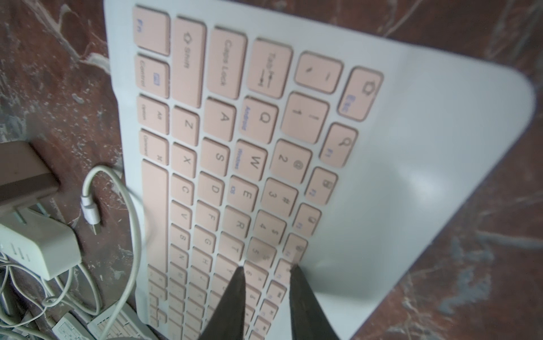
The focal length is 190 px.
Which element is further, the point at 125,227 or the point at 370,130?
the point at 125,227

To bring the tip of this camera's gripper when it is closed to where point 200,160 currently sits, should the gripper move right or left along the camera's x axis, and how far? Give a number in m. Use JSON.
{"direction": "left", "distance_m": 0.033}

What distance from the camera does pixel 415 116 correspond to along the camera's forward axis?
0.193 ft

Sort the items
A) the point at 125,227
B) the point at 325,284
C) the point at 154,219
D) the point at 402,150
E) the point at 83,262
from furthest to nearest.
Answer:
the point at 83,262
the point at 125,227
the point at 154,219
the point at 325,284
the point at 402,150

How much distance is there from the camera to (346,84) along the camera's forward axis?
2.42 inches

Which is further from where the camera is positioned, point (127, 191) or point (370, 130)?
point (127, 191)

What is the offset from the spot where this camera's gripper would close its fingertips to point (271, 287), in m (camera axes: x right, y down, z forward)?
(0.002, 0.011, 0.010)

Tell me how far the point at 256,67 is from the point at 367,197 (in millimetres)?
61

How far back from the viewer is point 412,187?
0.066 metres

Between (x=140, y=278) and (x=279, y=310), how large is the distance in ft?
0.403

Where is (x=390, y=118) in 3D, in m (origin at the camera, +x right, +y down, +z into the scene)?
(0.040, -0.014, 0.061)

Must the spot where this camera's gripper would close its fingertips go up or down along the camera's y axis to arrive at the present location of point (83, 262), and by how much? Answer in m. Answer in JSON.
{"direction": "down", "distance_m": 0.046}

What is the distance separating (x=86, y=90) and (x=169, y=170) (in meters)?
0.071

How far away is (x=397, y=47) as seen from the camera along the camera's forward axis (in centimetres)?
5.5

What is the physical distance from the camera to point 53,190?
16.2cm

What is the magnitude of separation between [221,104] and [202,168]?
0.032m

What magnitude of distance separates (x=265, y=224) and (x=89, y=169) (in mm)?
143

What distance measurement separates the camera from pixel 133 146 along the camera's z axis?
0.107 m

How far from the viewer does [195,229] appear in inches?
4.37

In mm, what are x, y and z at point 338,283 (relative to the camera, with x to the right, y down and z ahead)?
(34, 51, 90)

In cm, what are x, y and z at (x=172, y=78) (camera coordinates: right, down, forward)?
(-4.1, -3.6, 8.3)

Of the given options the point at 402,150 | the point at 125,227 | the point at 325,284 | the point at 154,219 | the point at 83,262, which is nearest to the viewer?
the point at 402,150

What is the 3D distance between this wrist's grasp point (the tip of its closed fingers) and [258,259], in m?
0.010

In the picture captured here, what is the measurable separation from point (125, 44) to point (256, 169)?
0.079 metres

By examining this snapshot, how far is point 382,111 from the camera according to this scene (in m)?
0.061

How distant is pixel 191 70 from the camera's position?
7.9 centimetres
